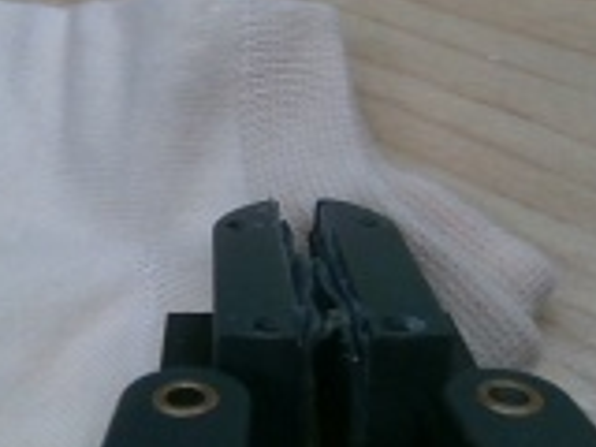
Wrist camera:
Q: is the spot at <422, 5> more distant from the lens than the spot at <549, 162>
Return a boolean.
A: True
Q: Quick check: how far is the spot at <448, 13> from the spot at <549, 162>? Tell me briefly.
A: roughly 0.035 meters
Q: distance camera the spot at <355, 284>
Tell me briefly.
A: Close to 0.081 meters.
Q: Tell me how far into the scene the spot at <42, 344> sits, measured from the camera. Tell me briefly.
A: The spot at <42, 344> sits about 0.099 meters away.
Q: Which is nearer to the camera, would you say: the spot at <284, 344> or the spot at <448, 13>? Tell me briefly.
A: The spot at <284, 344>, I think.
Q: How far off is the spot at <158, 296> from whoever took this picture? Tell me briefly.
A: Somewhere near 0.101 meters.
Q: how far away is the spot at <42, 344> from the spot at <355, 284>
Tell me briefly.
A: Around 0.042 meters.
